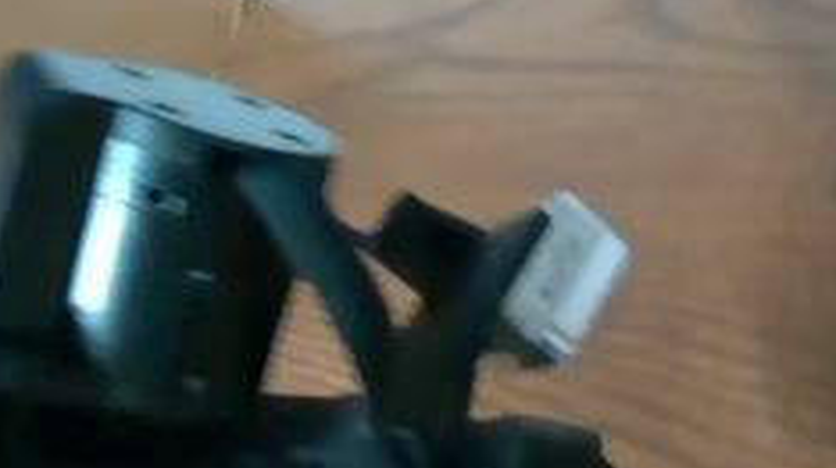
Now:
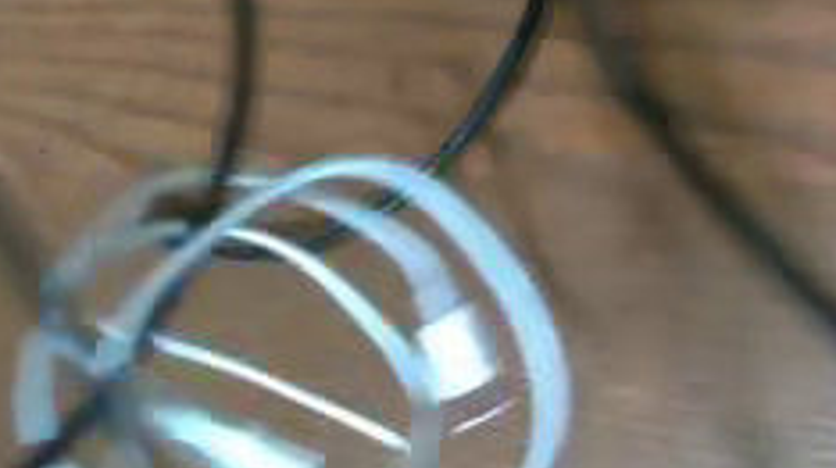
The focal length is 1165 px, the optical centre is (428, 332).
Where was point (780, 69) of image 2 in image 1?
out of view
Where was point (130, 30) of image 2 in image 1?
[627, 374]
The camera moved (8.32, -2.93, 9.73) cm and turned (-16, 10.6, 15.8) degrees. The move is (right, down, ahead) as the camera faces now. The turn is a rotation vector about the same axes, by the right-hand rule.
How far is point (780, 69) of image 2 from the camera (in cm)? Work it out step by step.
Same point in image 1: out of view, so can't triangulate
Depth by eye ~ 26.0 cm
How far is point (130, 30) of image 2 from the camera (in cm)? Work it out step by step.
Same point in image 1: (627, 374)
Lens distortion: small
Corrected for the turn = (627, 374) rotated by (16, -10.6, -15.8) degrees = (372, 20)
Shift in x = 372 - 130 = 242 px
Pixels from centre = 372 - 428 = -56 px
Depth = (focal length * move right - pixels from centre * move ahead) / shift = (1165 * 8.32 - (-56) * 9.73) / 242 = (9692.8 - (-544.88)) / 242 = 10237.68 / 242 = 42.3 cm
